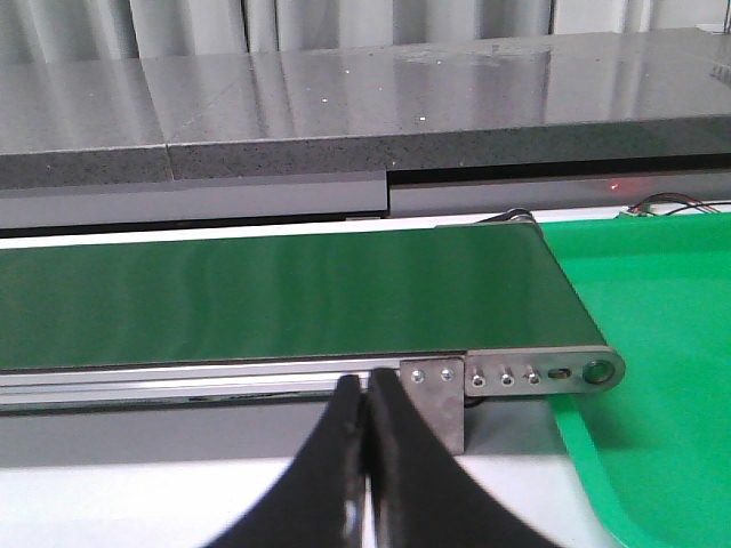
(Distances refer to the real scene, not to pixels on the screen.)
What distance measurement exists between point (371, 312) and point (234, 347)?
8.1 cm

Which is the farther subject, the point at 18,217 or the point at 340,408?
the point at 18,217

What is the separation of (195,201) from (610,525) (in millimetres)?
501

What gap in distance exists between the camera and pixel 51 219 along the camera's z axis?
2.051ft

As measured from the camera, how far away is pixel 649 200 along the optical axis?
1.942 feet

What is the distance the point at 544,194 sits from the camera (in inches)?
24.01

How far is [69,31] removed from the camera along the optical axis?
3.755 feet

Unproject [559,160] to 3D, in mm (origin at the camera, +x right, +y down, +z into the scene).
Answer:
(200, -102, 574)

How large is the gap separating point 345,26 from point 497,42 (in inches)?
12.18

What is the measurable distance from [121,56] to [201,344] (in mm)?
1032

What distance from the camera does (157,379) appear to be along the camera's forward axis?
303 mm

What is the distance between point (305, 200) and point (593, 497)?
42.8 centimetres

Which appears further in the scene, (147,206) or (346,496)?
(147,206)

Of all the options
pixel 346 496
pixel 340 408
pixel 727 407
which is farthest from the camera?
pixel 727 407

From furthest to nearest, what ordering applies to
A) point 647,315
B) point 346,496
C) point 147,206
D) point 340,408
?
point 147,206, point 647,315, point 340,408, point 346,496

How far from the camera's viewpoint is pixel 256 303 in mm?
348

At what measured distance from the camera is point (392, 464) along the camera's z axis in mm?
79

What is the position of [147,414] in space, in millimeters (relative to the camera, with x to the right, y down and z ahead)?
(-139, 100, 369)

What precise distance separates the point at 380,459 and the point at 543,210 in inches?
22.56

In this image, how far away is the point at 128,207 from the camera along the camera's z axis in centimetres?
61.8

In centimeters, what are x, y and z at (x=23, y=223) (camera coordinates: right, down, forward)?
(-37.5, -4.2, 62.8)

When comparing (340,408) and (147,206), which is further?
(147,206)

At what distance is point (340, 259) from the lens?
39.1 cm
